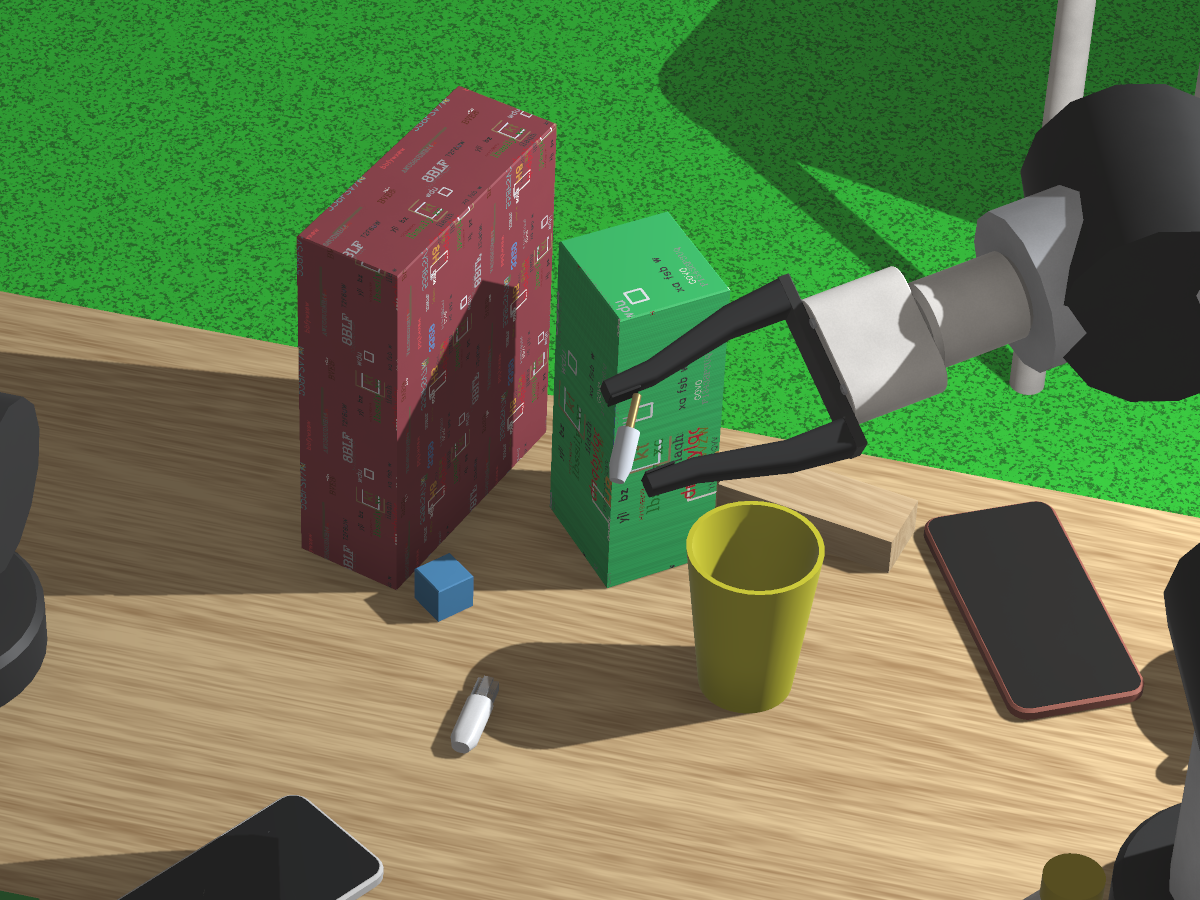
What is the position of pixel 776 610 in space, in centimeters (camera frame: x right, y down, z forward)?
(9.2, 8.3, 223.5)

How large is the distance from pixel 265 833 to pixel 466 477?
27.2 cm

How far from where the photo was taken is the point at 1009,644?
7.647 feet

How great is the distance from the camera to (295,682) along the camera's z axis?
7.552 feet

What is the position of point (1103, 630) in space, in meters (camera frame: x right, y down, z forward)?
(0.274, 0.098, 2.342)

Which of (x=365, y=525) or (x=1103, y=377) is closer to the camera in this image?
(x=1103, y=377)

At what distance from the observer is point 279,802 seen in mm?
2224

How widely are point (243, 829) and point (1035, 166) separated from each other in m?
0.543

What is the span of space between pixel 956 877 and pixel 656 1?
174.5 cm

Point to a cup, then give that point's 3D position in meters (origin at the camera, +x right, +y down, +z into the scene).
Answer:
(751, 600), at (0.079, 0.078, 2.227)

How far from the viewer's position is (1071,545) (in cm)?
239.3

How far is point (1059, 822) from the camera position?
88.32 inches

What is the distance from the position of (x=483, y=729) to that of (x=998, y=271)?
1.501 ft

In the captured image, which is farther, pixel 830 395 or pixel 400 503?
pixel 400 503

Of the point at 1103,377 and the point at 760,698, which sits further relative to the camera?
the point at 760,698

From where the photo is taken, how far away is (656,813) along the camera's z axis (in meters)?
2.238

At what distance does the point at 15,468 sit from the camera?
2224mm

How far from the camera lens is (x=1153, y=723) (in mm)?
2301
